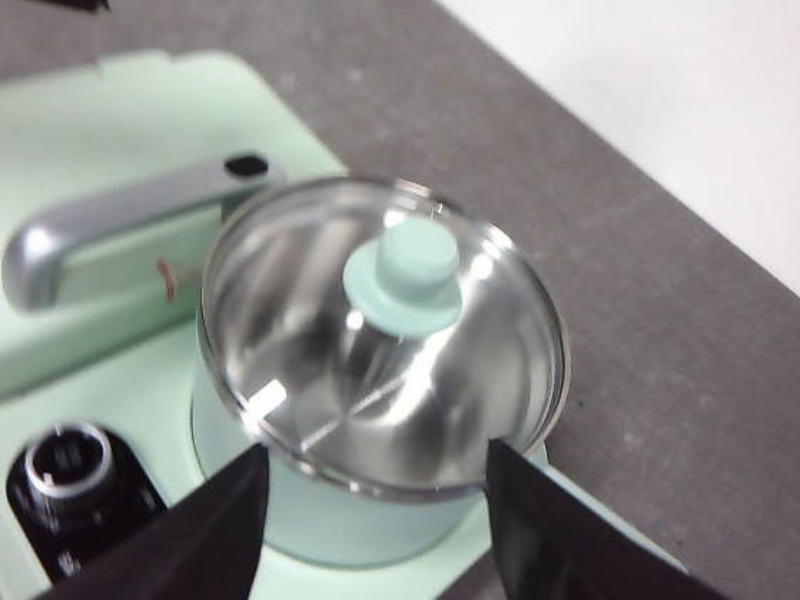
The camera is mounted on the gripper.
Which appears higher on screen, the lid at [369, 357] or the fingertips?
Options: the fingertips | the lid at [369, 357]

the lid at [369, 357]

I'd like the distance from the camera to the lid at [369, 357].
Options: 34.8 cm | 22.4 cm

34.8 cm

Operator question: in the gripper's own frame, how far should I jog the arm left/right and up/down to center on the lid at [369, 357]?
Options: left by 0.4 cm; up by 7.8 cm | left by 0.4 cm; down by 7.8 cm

left by 0.4 cm; down by 7.8 cm

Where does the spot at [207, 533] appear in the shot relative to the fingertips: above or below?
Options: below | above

below

